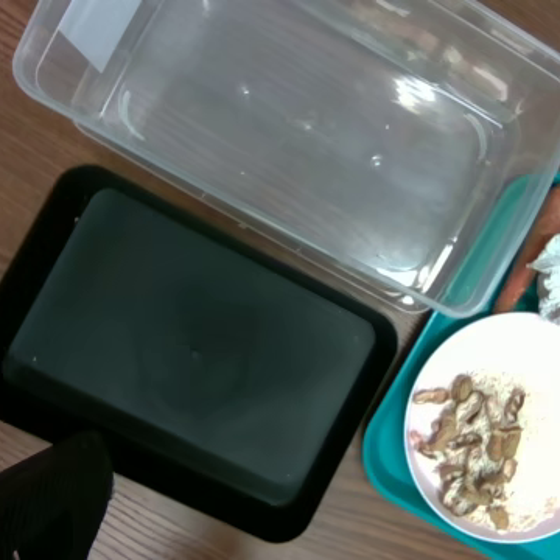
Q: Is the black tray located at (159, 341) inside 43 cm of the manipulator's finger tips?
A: yes
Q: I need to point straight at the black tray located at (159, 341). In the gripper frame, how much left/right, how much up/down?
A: left: 14.8 cm / down: 14.0 cm
